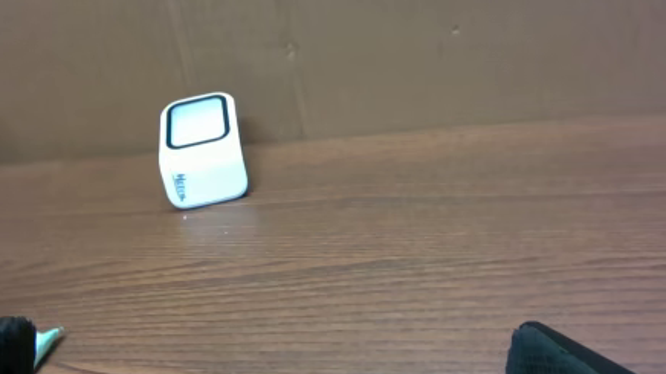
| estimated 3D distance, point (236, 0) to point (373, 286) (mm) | 384 |
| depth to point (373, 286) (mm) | 386 |
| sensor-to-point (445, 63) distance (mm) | 579 |
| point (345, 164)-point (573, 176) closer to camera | point (573, 176) |
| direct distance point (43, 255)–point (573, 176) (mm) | 527 |
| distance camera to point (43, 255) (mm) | 488 |
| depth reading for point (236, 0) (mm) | 577 |
